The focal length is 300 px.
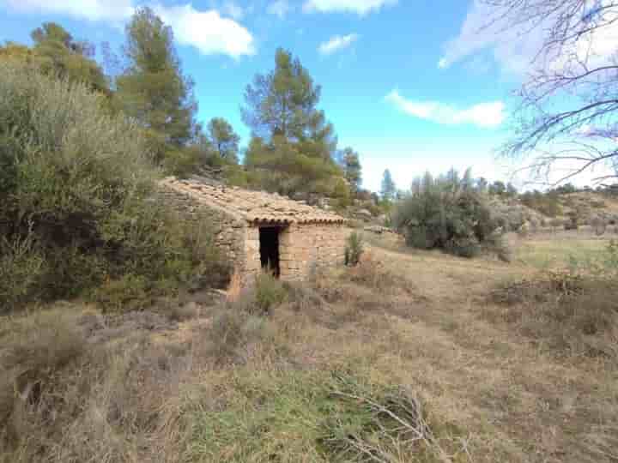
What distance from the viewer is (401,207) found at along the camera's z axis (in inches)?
579

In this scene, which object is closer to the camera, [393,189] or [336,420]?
[336,420]

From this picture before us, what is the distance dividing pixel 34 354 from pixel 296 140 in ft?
51.8

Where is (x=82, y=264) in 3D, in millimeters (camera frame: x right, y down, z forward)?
(-3860, 564, 5195)

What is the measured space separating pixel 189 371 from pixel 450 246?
1279 centimetres

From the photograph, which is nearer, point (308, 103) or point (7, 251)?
point (7, 251)

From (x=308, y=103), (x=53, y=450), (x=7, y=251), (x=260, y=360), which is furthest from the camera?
(x=308, y=103)

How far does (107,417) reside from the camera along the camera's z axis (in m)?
2.26

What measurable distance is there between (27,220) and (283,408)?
5247mm

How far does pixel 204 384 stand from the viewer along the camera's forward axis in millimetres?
2768

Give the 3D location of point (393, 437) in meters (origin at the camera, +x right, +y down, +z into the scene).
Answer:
(0.60, 1.47, 2.16)

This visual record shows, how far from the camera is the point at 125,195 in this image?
5785 millimetres

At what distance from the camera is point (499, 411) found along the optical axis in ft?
8.88

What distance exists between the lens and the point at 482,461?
2113 millimetres

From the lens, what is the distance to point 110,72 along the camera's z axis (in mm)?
17281

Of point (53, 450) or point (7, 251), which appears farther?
point (7, 251)

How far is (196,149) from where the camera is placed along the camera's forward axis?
50.3 ft

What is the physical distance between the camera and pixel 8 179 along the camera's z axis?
4766 mm

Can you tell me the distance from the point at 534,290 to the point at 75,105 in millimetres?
9160

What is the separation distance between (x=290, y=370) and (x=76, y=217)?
474cm

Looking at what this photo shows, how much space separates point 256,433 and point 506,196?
38548 mm

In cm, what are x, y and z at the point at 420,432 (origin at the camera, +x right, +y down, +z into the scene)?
(80, 145, 220)

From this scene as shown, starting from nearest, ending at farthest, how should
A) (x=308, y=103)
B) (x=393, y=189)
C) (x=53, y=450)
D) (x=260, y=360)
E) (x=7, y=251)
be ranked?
(x=53, y=450)
(x=260, y=360)
(x=7, y=251)
(x=308, y=103)
(x=393, y=189)
